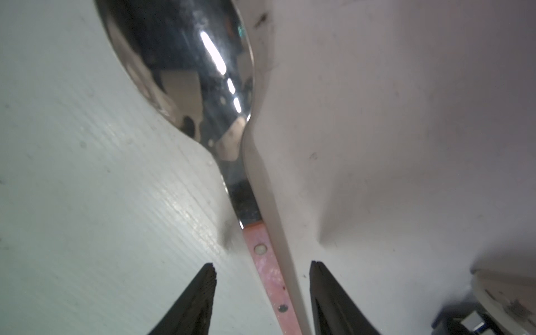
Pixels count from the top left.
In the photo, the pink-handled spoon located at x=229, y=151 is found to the left of the gripper.
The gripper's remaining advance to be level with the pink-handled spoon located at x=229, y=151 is 0.009 metres.
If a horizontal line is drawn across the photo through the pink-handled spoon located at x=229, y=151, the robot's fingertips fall below it.
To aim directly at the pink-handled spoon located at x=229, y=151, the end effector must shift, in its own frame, up.
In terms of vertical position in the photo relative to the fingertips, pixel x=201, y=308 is further down.
